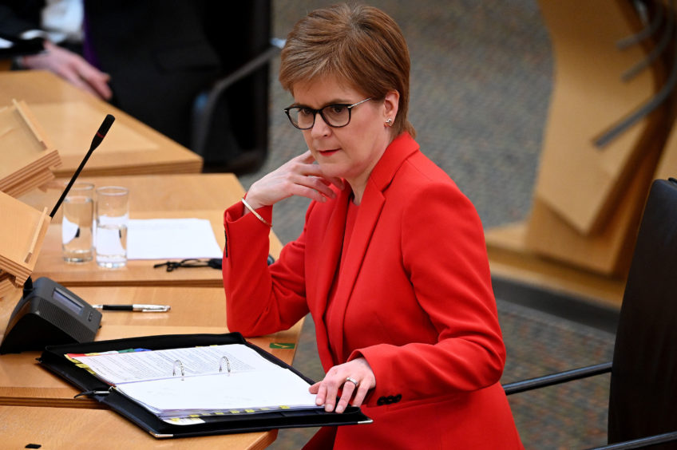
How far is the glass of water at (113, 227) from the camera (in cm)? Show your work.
Opposite edges: (113, 186), (110, 268)
Real size parallel to the image plane ≈ 14.6 cm
Size in pixels = √((113 - 110)² + (268 - 186)²) = 82 px
Focal length ≈ 5960 px
Distance = focal length × real size / size in pixels = 5960 × 14.6 / 82 = 1061.2 cm
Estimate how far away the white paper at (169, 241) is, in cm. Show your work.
Opposite edges: (126, 240), (216, 239)
Real size parallel to the image plane ≈ 16.2 cm
Size in pixels = √((216 - 126)² + (240 - 239)²) = 90 px
Distance = focal length × real size / size in pixels = 5960 × 16.2 / 90 = 1072.8 cm
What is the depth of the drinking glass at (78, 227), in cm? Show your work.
Opposite edges: (79, 183), (76, 262)
Real size parallel to the image plane ≈ 14.3 cm
Size in pixels = √((79 - 76)² + (262 - 183)²) = 79 px
Distance = focal length × real size / size in pixels = 5960 × 14.3 / 79 = 1078.8 cm
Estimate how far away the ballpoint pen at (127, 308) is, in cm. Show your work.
Opposite edges: (95, 308), (171, 308)
Real size parallel to the image plane ≈ 13.3 cm
Size in pixels = 171 - 95 = 76 px
Distance = focal length × real size / size in pixels = 5960 × 13.3 / 76 = 1043.0 cm
